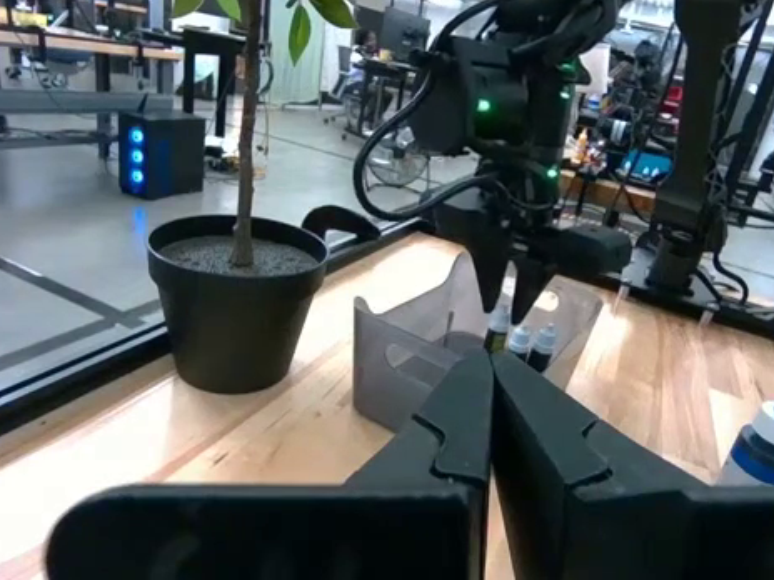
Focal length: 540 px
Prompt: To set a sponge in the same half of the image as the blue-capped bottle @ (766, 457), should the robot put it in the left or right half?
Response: right

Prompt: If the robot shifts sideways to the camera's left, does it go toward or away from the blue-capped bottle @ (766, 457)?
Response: away from

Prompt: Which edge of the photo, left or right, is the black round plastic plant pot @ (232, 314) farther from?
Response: right

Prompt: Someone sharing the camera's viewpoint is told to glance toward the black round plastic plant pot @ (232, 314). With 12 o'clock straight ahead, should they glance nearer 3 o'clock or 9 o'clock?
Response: 9 o'clock

